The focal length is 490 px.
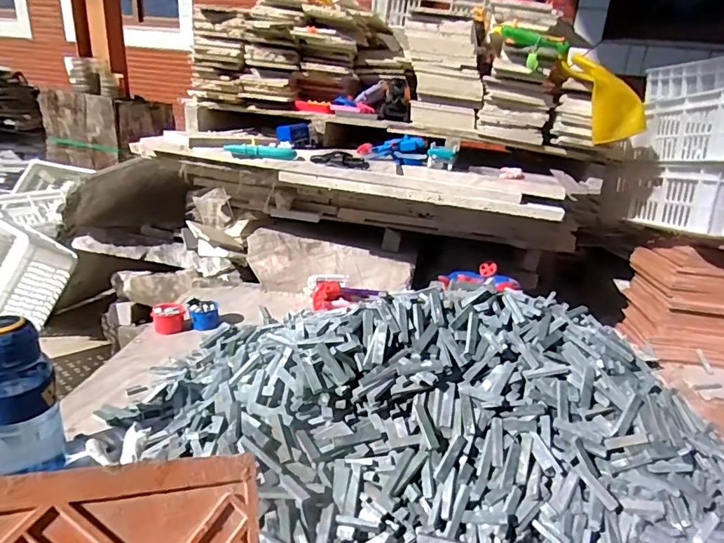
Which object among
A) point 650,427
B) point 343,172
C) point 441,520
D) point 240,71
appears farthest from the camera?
point 240,71

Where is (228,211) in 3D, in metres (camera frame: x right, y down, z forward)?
(-0.349, -0.159, 1.320)

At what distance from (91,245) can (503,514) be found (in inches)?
55.19

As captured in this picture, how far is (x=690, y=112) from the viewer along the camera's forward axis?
969mm

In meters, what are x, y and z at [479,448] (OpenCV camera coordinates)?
(0.158, 0.237, 0.644)

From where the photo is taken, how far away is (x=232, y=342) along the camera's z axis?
40.15 inches

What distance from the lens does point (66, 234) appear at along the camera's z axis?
1.503 metres

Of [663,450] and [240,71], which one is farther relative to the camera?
[240,71]

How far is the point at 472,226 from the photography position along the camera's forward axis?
3.957ft

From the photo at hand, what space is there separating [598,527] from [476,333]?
0.283 metres

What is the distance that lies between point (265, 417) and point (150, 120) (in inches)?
80.51

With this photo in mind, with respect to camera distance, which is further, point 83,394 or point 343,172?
point 343,172

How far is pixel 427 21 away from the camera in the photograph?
1.022 meters

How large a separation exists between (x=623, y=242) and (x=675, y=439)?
938mm

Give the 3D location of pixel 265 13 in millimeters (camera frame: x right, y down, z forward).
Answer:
(-220, -598, 1158)

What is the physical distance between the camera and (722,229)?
3.187 ft

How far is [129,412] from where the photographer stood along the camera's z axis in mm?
831

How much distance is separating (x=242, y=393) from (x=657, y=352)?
1.005 meters

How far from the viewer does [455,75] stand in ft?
3.435

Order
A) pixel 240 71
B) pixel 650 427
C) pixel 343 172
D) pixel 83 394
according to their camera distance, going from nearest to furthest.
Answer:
pixel 650 427 < pixel 83 394 < pixel 343 172 < pixel 240 71

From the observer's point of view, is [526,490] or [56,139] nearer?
[526,490]

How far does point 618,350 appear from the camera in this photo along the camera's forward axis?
71.3cm

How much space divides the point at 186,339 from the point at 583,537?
0.839 metres
